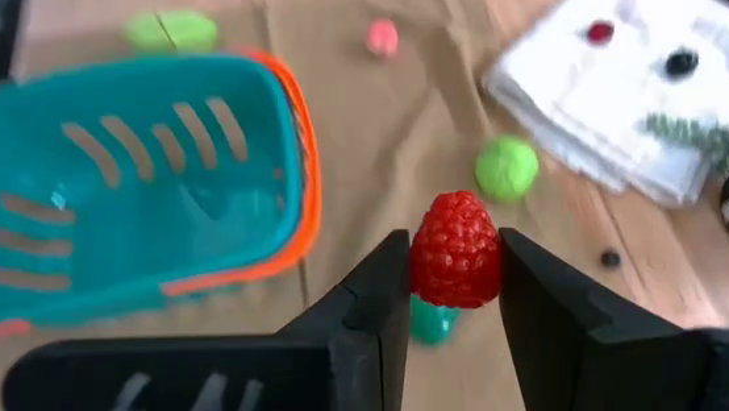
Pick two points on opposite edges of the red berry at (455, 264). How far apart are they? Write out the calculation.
Real size ~ 2.8 cm
Edge pixels: (454, 307), (458, 191)
Size in the image = sqrt((458 - 454)**2 + (307 - 191)**2) = 116 px
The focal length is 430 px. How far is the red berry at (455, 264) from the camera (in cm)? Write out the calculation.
Depth = focal length * real size / size in the image = 430 * 2.8 / 116 = 10.4 cm
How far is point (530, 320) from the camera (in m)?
0.078
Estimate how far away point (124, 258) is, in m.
0.331
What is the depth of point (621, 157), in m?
0.364
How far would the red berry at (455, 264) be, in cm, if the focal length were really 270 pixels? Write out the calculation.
Depth = focal length * real size / size in the image = 270 * 2.8 / 116 = 6.5 cm
